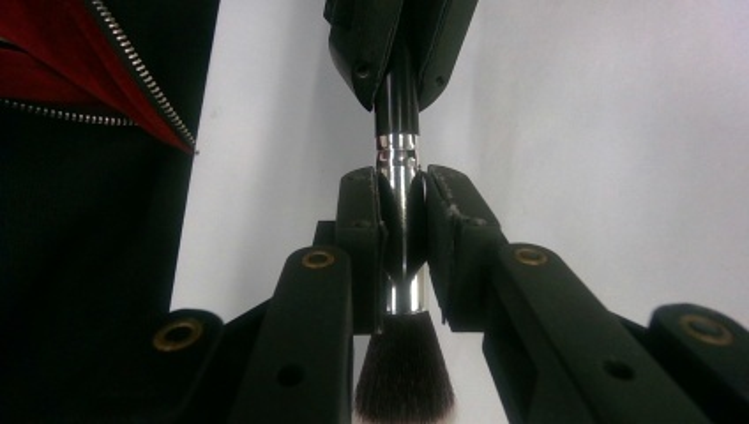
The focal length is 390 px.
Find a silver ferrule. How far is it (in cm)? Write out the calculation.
Location: (396, 145)
Endpoints: (397, 134), (408, 314)
Size in the image = √((408 − 397)² + (314 − 134)²) = 180 px
Actual size ≈ 4.3 cm
Depth = focal length × actual size ÷ size in the image = 390 × 4.3 ÷ 180 = 9.3 cm
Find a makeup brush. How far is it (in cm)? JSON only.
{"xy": [403, 389], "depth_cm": 8.5}
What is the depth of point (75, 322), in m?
0.177
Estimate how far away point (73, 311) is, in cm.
17.6
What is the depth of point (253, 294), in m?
0.171
